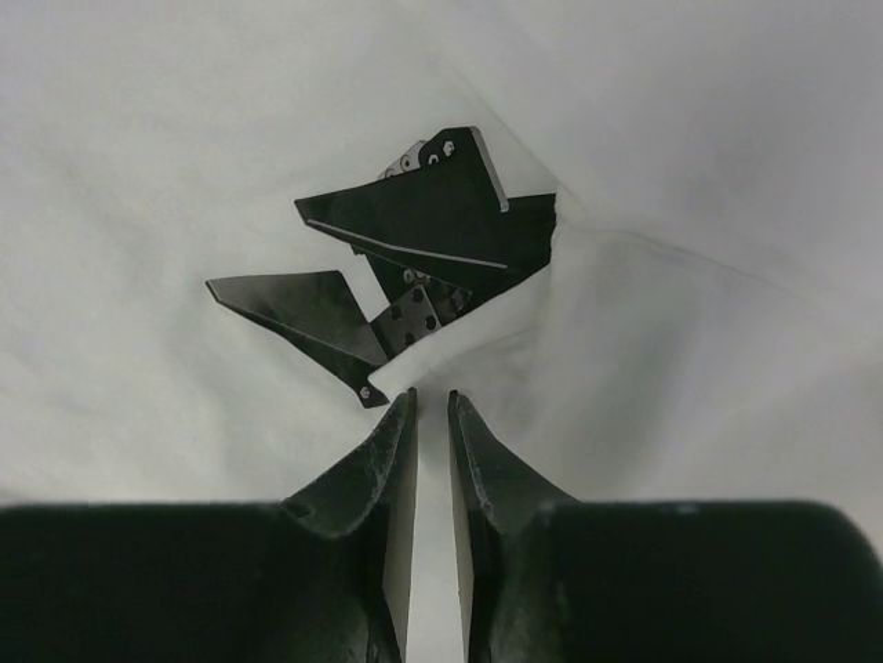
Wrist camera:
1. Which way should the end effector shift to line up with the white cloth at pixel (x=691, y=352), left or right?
Right
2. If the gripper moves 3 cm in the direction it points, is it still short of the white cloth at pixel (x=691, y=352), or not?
No
